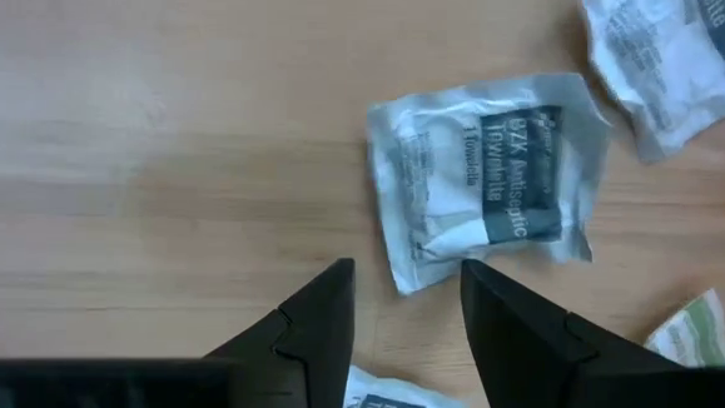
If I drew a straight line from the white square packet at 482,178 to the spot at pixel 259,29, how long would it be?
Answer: It comes to 62 millimeters.
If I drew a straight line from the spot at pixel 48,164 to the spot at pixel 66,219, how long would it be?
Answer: It comes to 14 millimeters.
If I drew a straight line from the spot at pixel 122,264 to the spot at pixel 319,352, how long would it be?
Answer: It comes to 69 millimeters.
